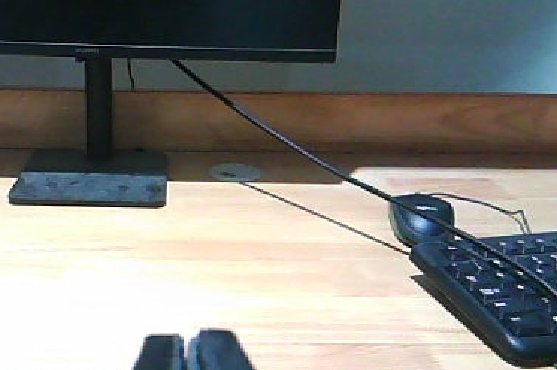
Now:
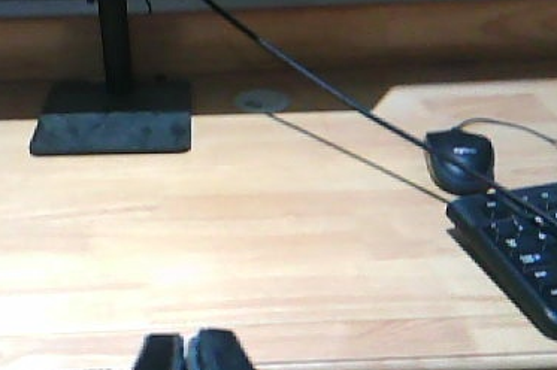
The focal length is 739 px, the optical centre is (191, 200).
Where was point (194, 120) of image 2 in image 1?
[170, 183]
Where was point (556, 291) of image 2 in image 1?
[515, 318]
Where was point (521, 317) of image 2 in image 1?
[483, 346]
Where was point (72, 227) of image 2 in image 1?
[46, 260]
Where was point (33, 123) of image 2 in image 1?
[14, 178]
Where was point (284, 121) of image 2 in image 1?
[256, 188]
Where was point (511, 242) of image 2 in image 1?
[471, 278]
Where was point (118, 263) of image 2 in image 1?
[90, 290]
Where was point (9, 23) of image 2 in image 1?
out of view
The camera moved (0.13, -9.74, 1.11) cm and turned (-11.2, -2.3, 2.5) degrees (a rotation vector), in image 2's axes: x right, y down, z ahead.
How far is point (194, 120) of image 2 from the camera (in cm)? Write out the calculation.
Same point in image 1: (170, 183)
Lens distortion: small
With the camera's turn undone = (170, 183) rotated by (11.2, 2.3, -2.5) degrees = (196, 36)
Disparity in y = 36 - 120 = -84 px
Pixels from centre = 36 - 200 = -164 px
Depth = (focal length * move down - pixels from centre * move ahead) / disparity = (739 * (-9.74) - (-164) * 1.11) / (-84) = (-7197.86 - (-182.04)) / (-84) = -7015.82 / (-84) = 83.5 cm
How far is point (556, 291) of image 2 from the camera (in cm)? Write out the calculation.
Same point in image 1: (515, 318)
Lens distortion: small
With the camera's turn undone = (515, 318) rotated by (11.2, 2.3, -2.5) degrees = (549, 158)
Disparity in y = 158 - 291 = -133 px
Pixels from centre = 158 - 200 = -42 px
Depth = (focal length * move down - pixels from centre * move ahead) / disparity = (739 * (-9.74) - (-42) * 1.11) / (-133) = (-7197.86 - (-46.62)) / (-133) = -7151.24 / (-133) = 53.8 cm
